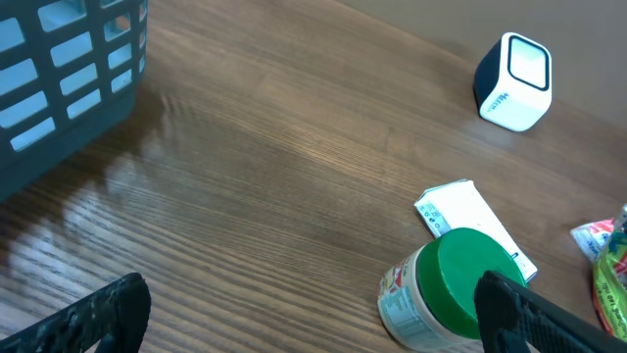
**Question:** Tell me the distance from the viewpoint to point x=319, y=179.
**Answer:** Maybe 30.8cm.

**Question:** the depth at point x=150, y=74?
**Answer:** It's 31.8cm away.

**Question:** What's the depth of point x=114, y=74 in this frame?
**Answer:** About 22.0cm from the camera.

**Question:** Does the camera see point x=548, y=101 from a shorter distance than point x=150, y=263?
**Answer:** Nope

